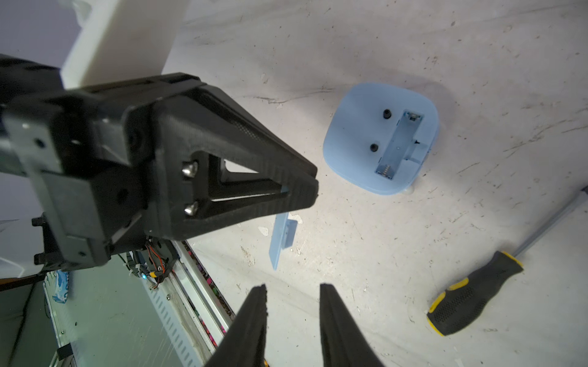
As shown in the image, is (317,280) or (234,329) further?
(317,280)

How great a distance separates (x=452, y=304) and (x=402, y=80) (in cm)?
20.0

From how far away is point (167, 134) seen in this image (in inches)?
3.23

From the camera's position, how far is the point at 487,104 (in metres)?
0.184

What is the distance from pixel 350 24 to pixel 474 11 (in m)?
0.117

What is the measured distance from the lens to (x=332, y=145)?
8.23 inches

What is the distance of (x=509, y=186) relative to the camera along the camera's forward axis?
17.5 centimetres

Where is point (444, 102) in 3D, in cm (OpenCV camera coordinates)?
(14.9, -6.9, 19.9)

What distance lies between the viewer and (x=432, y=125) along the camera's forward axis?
170 millimetres

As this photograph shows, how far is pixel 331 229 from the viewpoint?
246mm

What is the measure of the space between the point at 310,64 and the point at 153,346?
537 mm

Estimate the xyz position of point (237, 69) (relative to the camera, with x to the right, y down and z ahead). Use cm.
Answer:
(-8.3, -16.2, 32.6)

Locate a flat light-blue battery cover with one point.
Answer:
[281, 241]

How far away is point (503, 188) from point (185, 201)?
246mm

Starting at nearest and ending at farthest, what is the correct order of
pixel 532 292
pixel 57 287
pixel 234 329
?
pixel 234 329
pixel 532 292
pixel 57 287

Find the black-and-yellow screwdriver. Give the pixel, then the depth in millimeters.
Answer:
(473,292), 168 millimeters

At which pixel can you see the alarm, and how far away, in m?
[359, 143], 0.197 m

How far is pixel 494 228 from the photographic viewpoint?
0.179m

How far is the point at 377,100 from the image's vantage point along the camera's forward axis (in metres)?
0.191
